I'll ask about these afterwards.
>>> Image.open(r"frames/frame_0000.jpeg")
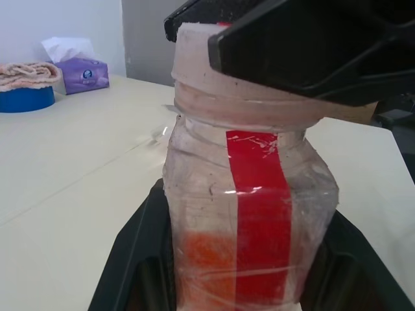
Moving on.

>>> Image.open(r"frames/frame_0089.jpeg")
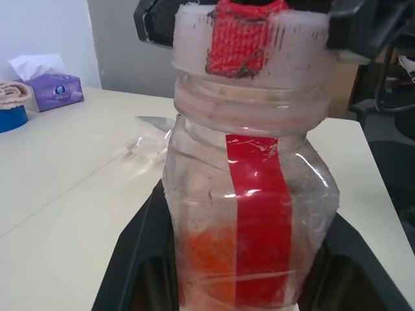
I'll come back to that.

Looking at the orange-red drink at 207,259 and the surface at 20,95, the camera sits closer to the orange-red drink at 207,259.
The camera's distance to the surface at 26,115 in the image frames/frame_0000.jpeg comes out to 492 millimetres.
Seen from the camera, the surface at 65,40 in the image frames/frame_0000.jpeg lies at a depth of 621 millimetres.
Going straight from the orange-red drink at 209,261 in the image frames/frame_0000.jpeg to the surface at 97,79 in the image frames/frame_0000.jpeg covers 699 millimetres.
